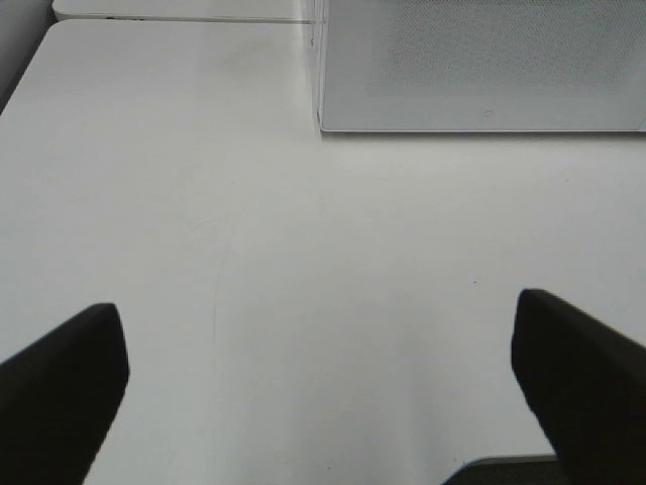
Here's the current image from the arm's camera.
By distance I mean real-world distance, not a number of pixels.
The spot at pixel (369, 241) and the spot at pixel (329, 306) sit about 7.8 centimetres from each other.
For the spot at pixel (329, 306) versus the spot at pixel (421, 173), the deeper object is the spot at pixel (421, 173).
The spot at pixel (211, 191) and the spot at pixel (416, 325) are 23.2 centimetres apart.
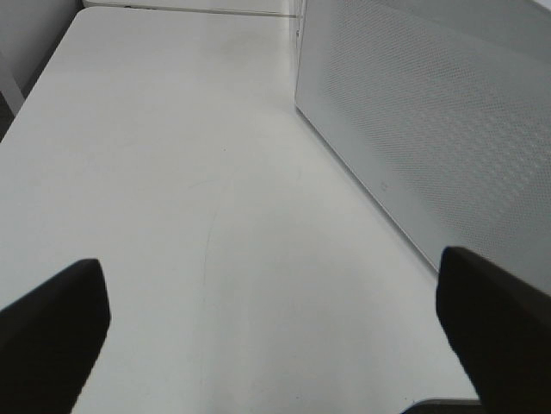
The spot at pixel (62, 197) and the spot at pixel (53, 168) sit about 4.6 centimetres from each other.
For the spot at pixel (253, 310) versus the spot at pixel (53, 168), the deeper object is the spot at pixel (53, 168).
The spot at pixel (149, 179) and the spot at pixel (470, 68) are 32.7 centimetres apart.
